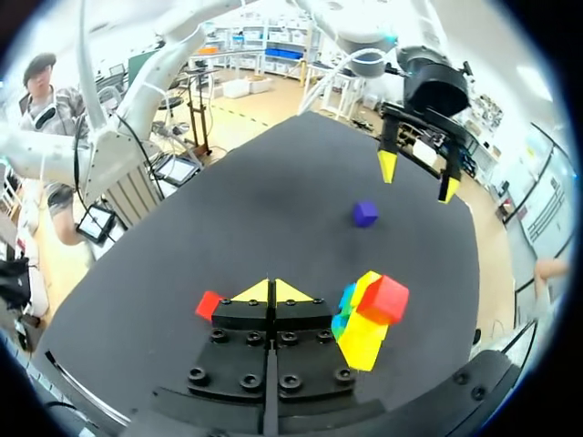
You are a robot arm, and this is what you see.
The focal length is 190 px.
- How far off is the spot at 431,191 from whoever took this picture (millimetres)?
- 400 mm.
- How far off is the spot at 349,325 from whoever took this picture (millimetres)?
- 138 mm.
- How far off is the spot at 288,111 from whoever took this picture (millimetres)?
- 2157 mm.
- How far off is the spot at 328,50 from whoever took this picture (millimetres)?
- 2236 mm.
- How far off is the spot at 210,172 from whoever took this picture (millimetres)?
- 344 mm.
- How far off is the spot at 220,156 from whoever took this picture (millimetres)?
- 1498 mm.
